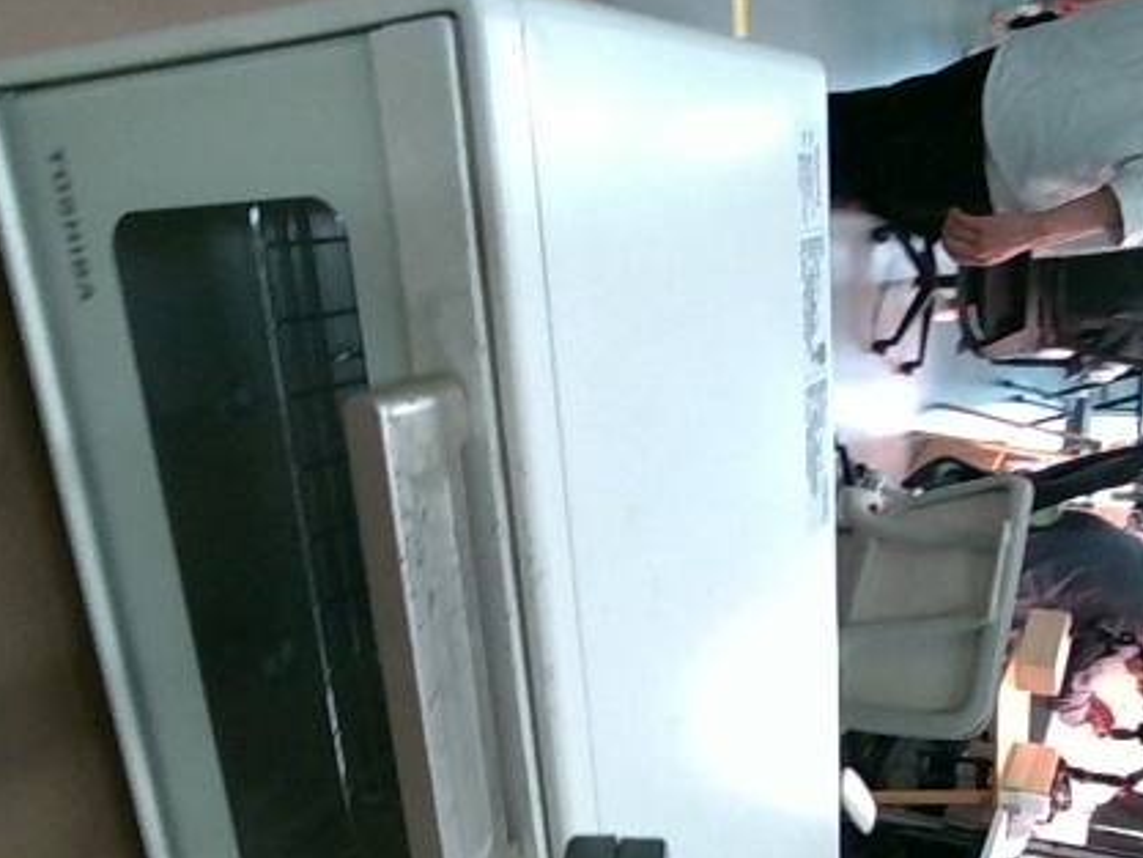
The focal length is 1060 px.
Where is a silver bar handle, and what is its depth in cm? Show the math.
Position in the image: (431, 653)
Endpoints: (381, 668), (482, 656)
Span in pixels = √((482 − 381)² + (668 − 656)²) = 102 px
True span ≈ 2.4 cm
Distance from the camera = focal length × true span ÷ span in pixels = 1060 × 2.4 ÷ 102 = 24.9 cm
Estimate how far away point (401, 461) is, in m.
0.223
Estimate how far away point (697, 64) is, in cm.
28.7
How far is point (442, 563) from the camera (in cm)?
23.7
